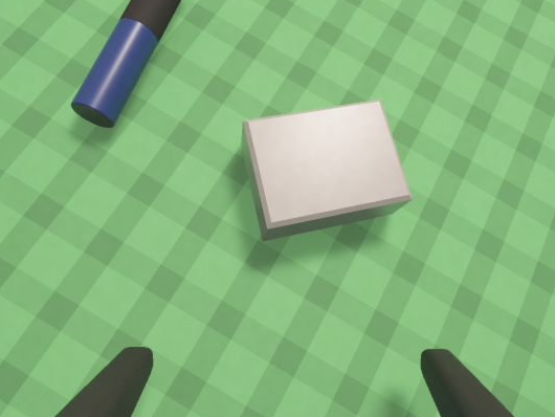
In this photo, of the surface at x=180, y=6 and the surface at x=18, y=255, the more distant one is the surface at x=180, y=6.
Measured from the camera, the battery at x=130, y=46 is 11 cm away.
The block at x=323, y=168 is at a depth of 10 cm.
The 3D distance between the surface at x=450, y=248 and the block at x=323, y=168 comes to 4 cm.
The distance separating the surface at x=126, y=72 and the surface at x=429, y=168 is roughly 8 cm.
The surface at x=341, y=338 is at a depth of 10 cm.
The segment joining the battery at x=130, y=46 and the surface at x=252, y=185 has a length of 4 cm.
